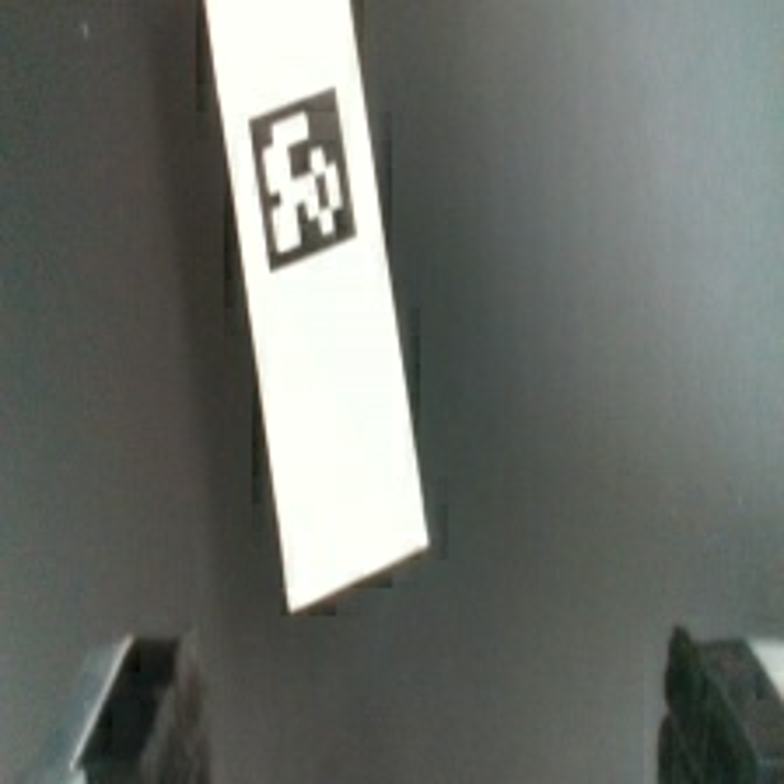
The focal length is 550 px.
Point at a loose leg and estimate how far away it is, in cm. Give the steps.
Pixel: (334, 299)
Endpoints: (249, 306), (391, 287)
Size in pixels = √((391 - 249)² + (306 - 287)²) = 143 px
Real size ≈ 3.1 cm
Distance = focal length · real size / size in pixels = 550 · 3.1 / 143 = 11.9 cm
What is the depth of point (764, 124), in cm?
16.0
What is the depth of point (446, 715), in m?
0.145
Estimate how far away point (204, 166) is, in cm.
15.1
